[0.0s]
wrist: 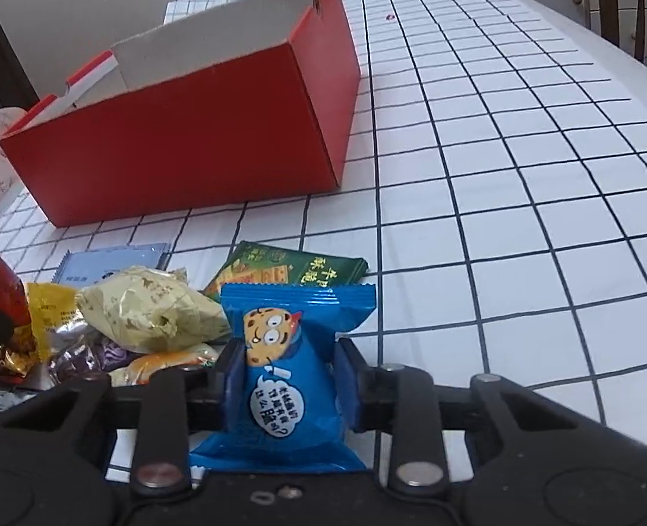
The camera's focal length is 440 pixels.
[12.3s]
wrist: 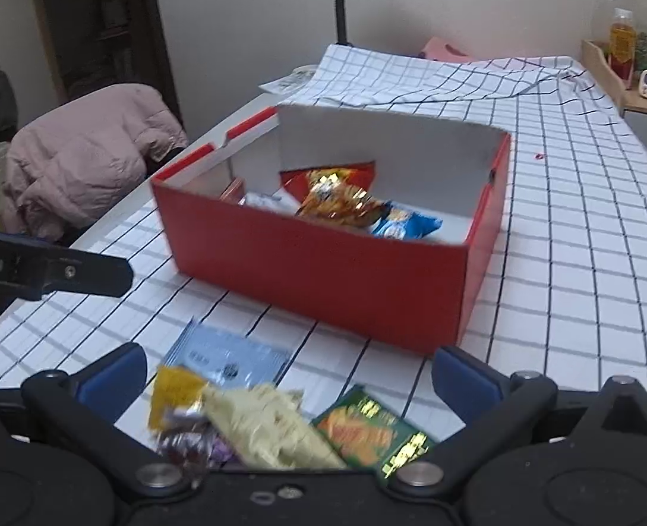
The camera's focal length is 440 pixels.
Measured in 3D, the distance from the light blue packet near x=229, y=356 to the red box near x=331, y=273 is 98 mm.
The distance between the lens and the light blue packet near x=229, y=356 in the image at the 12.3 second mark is 321 mm.
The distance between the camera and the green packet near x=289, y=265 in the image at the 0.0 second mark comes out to 238 mm.
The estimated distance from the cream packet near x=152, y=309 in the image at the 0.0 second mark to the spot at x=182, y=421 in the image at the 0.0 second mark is 135 mm.
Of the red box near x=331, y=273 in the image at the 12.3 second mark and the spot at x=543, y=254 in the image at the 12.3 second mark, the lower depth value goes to the red box near x=331, y=273 in the image at the 12.3 second mark.
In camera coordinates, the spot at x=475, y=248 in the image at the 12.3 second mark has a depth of 281 mm.
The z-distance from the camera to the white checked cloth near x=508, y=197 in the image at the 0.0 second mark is 251 mm.
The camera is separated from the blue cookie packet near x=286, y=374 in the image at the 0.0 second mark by 132 mm.
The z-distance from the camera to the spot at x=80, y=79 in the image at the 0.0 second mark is 389 mm.
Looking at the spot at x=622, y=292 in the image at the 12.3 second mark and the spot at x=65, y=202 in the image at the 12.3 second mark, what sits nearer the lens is the spot at x=622, y=292 in the image at the 12.3 second mark.
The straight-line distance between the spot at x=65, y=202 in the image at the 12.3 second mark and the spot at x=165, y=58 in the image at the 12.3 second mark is 1993 mm.
